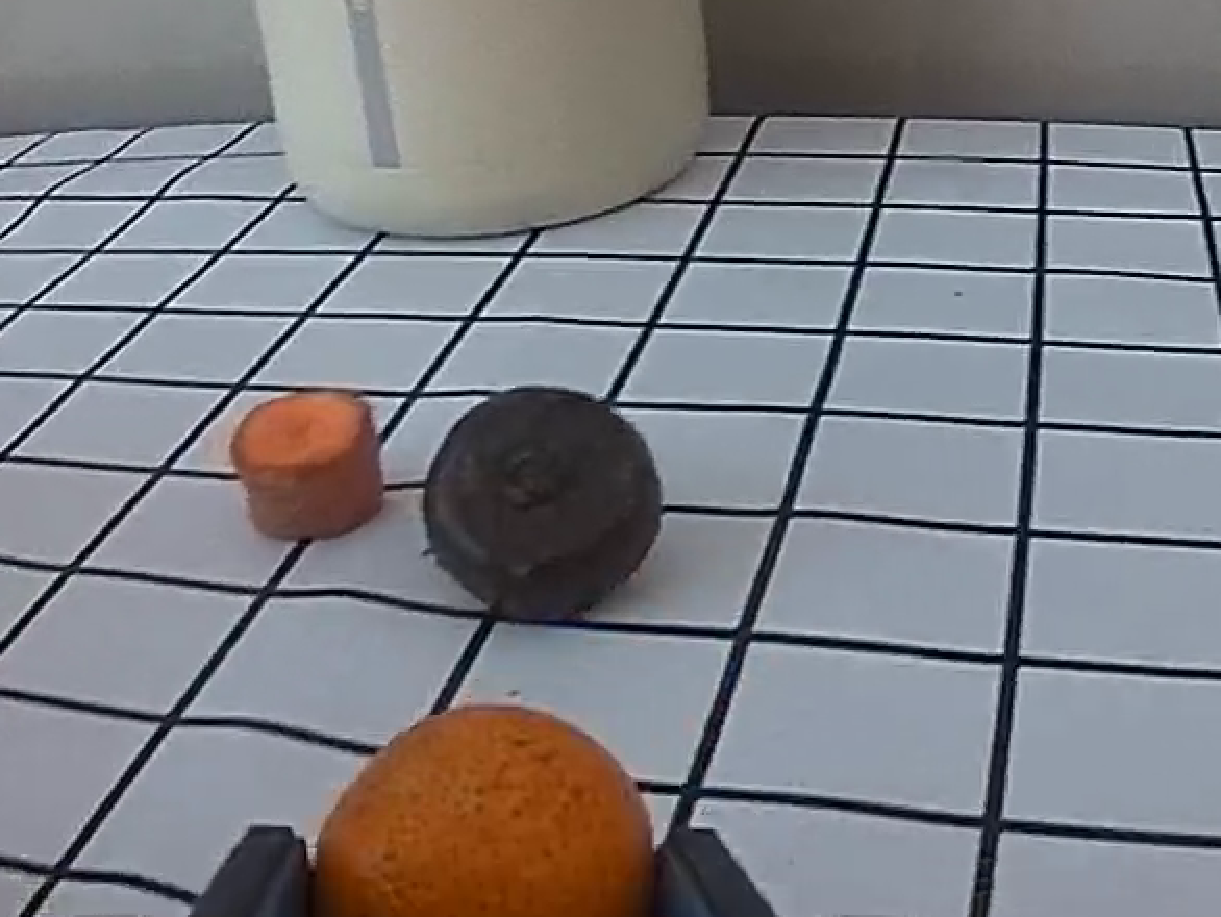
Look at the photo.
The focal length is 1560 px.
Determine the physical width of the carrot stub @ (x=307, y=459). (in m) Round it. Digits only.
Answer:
0.03
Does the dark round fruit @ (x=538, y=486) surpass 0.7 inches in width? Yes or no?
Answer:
yes
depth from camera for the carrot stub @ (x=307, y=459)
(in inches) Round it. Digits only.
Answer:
12
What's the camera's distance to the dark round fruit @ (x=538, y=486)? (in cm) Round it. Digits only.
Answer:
27
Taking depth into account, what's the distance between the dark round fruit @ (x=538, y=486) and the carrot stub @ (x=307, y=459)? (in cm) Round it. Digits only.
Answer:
5
